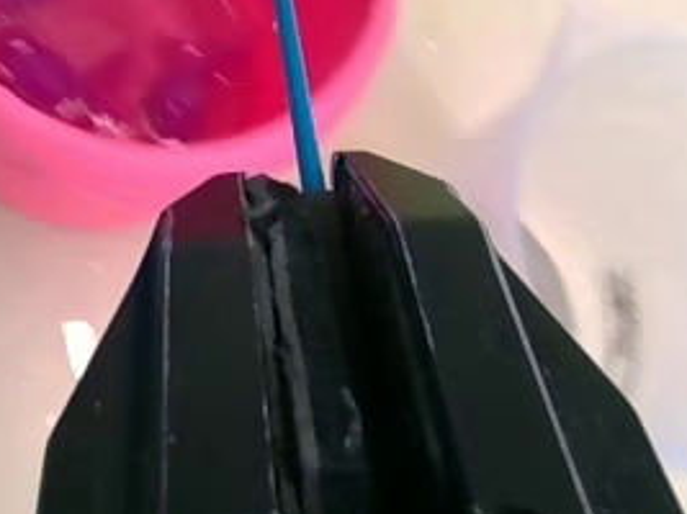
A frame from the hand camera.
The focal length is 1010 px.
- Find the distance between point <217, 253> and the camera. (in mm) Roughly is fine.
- 70 mm
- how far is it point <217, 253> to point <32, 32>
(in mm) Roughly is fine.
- 231 mm
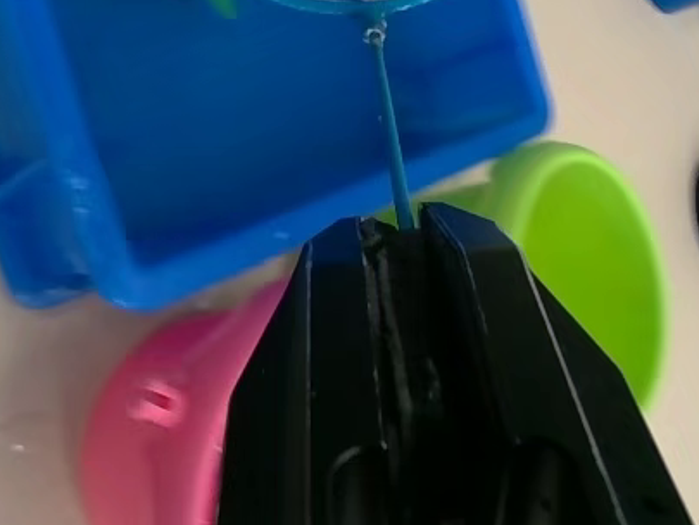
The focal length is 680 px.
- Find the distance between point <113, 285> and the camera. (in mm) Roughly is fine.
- 165 mm
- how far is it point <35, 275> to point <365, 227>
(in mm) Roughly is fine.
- 145 mm
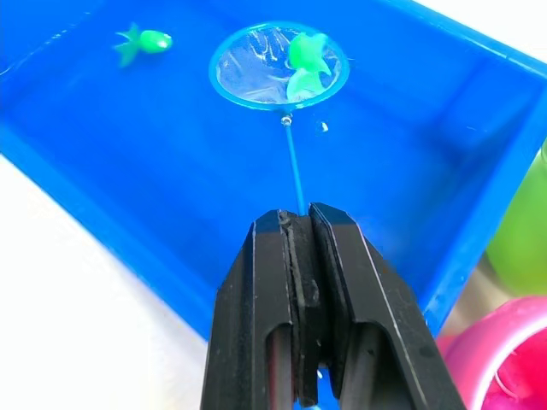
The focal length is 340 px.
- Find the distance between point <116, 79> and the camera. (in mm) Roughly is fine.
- 243 mm
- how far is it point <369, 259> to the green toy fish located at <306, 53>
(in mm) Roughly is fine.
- 160 mm
